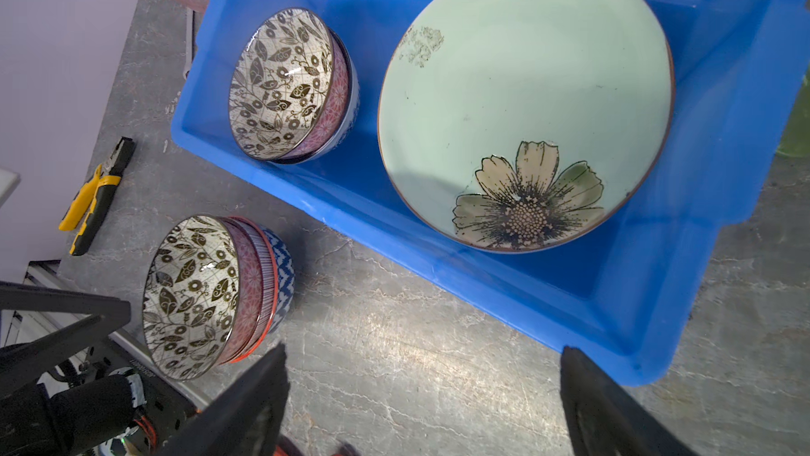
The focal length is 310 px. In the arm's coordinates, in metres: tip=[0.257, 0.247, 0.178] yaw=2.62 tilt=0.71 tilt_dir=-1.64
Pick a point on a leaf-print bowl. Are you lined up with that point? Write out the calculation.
Leaf-print bowl: pixel (293, 83)
Going straight down, the gripper lands at: (491, 289)
Gap right in the picture ≈ -0.176 m
Gap up in the picture ≈ 0.177 m
Picture right, in the arm's axes = (cos(yaw), sin(yaw)) = (cos(2.62), sin(2.62)) = (-0.867, 0.498)
Picture up, in the arm's axes = (-sin(yaw), cos(yaw)) = (-0.498, -0.867)
Move = gap right * picture right + gap up * picture up = -0.176 * (-0.867, 0.498) + 0.177 * (-0.498, -0.867) = (0.064, -0.241) m
Target = tip + move = (0.257, 0.247) + (0.064, -0.241) = (0.321, 0.006) m
Length of the move = sqrt(0.064^2 + (-0.241)^2) = 0.249 m
Lined up (within 0.02 m)? 0.249 >= 0.02, so no
